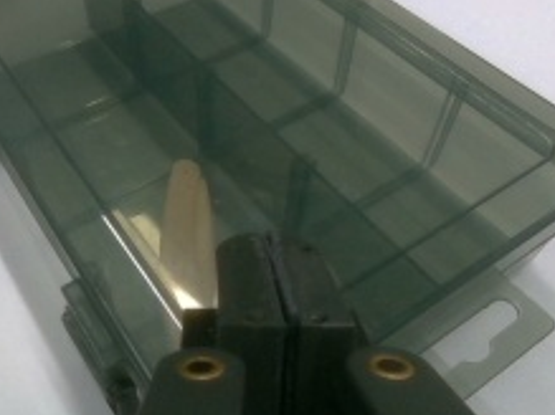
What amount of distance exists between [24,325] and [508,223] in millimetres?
136

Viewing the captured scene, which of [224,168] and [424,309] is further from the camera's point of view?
[224,168]

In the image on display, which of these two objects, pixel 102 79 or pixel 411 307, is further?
pixel 102 79

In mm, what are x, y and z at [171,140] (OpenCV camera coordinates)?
(-41, -25, 208)

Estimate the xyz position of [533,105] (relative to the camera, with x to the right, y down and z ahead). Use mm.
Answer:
(73, -29, 169)

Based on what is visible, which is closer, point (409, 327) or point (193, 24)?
point (409, 327)

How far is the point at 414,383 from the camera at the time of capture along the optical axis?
0.067m

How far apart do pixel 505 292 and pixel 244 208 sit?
0.283 ft

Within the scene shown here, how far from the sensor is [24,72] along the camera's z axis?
0.743 feet

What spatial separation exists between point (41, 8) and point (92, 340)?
0.163 m

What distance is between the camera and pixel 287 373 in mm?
77

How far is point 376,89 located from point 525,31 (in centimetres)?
10.3

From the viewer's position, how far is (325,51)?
0.743 feet

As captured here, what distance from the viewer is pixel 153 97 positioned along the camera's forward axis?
21.7 centimetres

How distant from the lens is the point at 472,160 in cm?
19.0

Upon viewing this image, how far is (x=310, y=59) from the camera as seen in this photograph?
23.6cm

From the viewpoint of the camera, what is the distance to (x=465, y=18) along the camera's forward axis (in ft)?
0.899

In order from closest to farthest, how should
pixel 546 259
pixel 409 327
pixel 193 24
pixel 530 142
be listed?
1. pixel 409 327
2. pixel 530 142
3. pixel 546 259
4. pixel 193 24

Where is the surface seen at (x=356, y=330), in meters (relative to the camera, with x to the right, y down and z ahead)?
(0.011, 0.017, 0.076)

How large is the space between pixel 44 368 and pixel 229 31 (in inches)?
6.67

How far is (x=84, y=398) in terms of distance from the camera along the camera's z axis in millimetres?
145

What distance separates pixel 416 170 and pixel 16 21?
0.552ft

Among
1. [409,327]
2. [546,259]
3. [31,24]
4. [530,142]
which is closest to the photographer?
[409,327]
